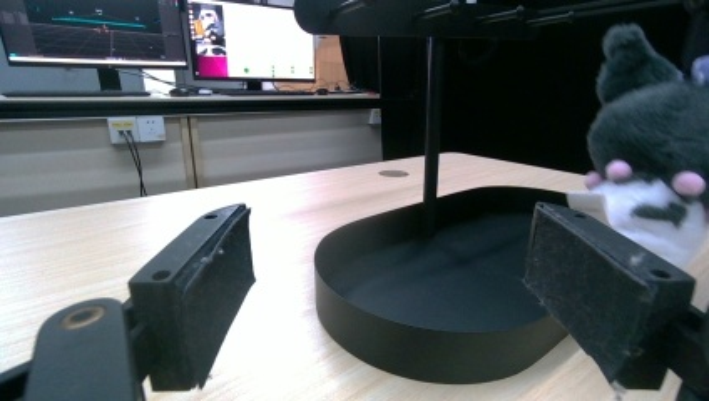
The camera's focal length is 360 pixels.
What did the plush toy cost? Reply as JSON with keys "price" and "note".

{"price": null, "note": "can't tell from the photo"}

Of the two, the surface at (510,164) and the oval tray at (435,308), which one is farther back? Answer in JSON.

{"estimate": "surface at (510,164)"}

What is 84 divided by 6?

It's 14

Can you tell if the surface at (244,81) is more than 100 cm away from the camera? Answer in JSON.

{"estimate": true}

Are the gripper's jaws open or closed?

Open

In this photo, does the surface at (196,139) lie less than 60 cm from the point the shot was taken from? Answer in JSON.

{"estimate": false}

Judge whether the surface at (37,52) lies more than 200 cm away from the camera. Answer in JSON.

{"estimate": false}

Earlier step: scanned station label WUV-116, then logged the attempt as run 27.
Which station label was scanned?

WUV-116

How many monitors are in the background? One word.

Two

